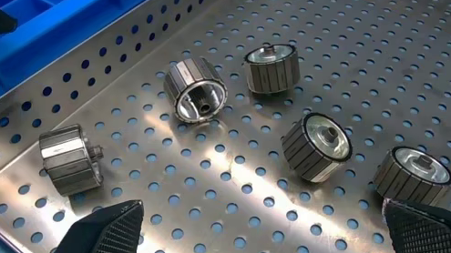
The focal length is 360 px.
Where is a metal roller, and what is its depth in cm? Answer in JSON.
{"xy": [317, 145], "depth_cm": 20.2}
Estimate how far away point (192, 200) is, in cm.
21.4
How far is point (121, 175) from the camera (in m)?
0.222
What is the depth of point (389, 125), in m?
0.254
